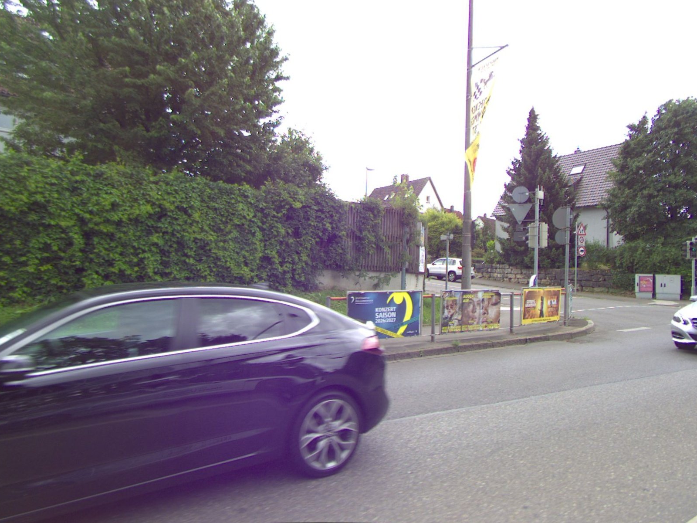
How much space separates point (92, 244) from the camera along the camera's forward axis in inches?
351

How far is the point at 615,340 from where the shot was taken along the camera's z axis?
32.3 feet

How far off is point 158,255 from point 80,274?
1.64m

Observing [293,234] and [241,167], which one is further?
[241,167]

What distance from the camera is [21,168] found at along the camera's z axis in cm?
811

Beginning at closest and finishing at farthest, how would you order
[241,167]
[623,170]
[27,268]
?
[27,268], [241,167], [623,170]

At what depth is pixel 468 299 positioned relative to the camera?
385 inches

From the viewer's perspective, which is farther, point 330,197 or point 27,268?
point 330,197

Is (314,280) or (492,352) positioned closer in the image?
(492,352)

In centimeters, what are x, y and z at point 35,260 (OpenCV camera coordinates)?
(-633, -2, 834)

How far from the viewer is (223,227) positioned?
34.8 ft

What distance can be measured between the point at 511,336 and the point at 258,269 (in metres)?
6.24

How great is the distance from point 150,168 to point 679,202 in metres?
29.3

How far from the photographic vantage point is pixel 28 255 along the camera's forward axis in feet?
26.7

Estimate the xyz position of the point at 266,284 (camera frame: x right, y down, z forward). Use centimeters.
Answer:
(-215, 59, 1111)

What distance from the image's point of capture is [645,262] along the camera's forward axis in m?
27.4

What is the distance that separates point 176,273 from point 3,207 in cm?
346

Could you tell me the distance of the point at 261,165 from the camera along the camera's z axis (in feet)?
47.0

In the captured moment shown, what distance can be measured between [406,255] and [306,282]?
407 cm

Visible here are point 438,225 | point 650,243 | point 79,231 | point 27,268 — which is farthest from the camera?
point 438,225

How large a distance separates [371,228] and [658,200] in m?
22.1

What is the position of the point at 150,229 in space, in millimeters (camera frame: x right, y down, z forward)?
(-4568, -710, 9619)

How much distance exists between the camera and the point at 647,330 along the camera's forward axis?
1167 cm
